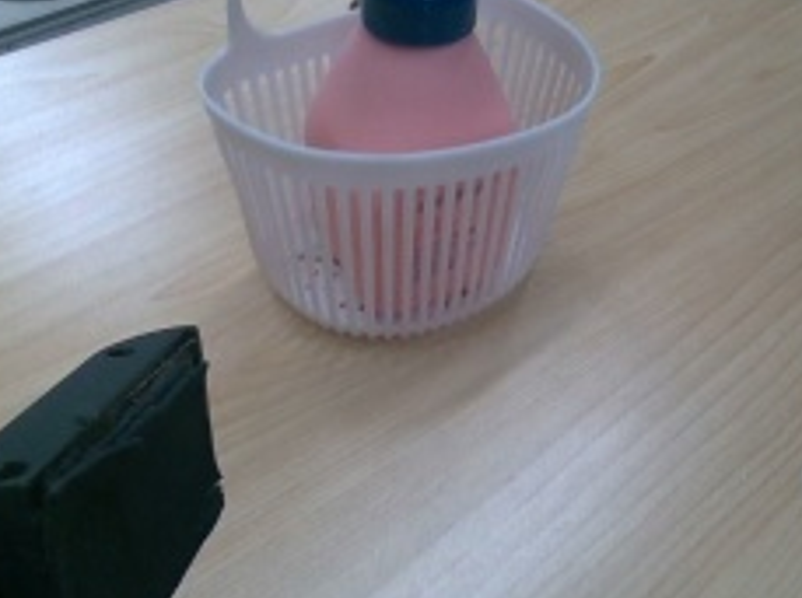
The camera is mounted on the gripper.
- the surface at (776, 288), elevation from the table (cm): 0.0
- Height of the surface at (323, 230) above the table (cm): 6.3
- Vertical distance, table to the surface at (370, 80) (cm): 10.4
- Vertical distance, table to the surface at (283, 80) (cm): 7.9
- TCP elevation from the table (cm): 15.7
